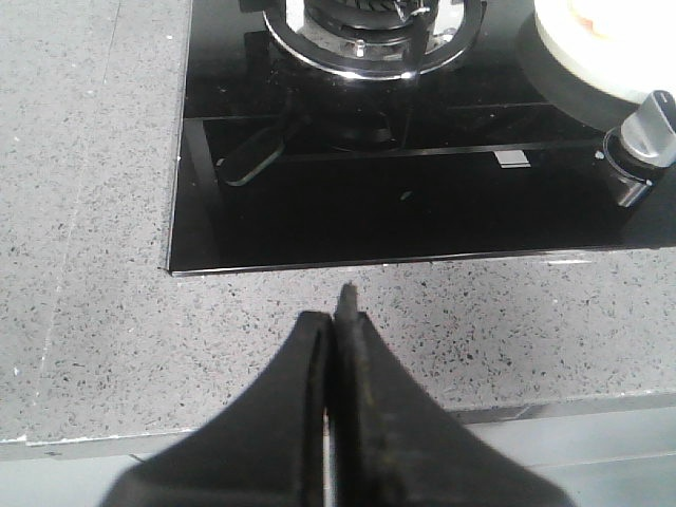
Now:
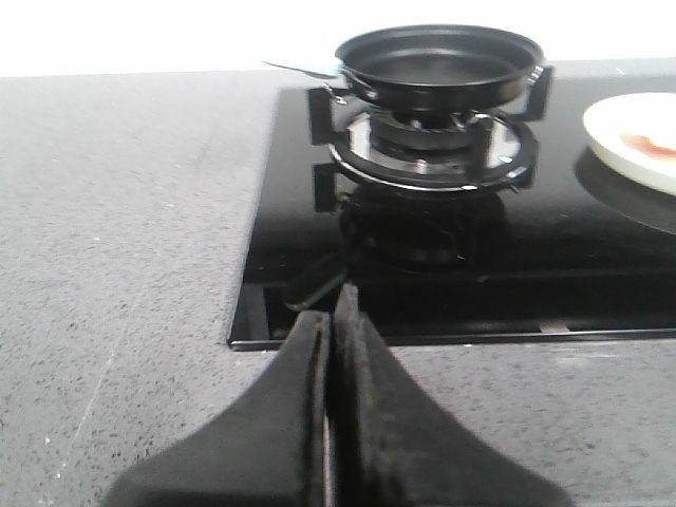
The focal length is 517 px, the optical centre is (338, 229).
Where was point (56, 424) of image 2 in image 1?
[21, 355]
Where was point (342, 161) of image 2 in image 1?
[275, 34]
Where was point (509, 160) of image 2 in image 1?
[450, 37]
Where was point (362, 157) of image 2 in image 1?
[297, 33]
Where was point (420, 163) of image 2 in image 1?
[358, 43]
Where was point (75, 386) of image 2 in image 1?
[30, 316]
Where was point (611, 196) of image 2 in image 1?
[543, 87]
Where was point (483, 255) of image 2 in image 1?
[410, 163]
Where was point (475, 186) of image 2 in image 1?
[413, 74]
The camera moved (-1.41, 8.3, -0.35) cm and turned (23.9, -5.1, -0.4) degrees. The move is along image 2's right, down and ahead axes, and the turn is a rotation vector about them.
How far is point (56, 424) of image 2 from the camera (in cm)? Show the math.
In image 1: (21, 355)
Lens distortion: small
Corrected for the turn = (21, 355) rotated by (-23.9, 5.1, 0.4) degrees = (20, 608)
Shift in y = 608 - 424 = 184 px
Pixels from centre = 608 - 229 = 379 px
Depth = (focal length · move down - pixels from centre · move ahead) / shift = (517 · 8.3 - 379 · (-0.35)) / 184 = (4291.1 - (-132.65)) / 184 = 4423.75 / 184 = 24.0 cm
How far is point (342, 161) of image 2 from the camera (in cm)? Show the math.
In image 1: (275, 34)
Lens distortion: small
Corrected for the turn = (275, 34) rotated by (-23.9, 5.1, 0.4) degrees = (325, 259)
Shift in y = 259 - 161 = 98 px
Pixels from centre = 259 - 229 = 30 px
Depth = (focal length · move down - pixels from centre · move ahead) / shift = (517 · 8.3 - 30 · (-0.35)) / 98 = (4291.1 - (-10.5)) / 98 = 4301.6 / 98 = 43.9 cm
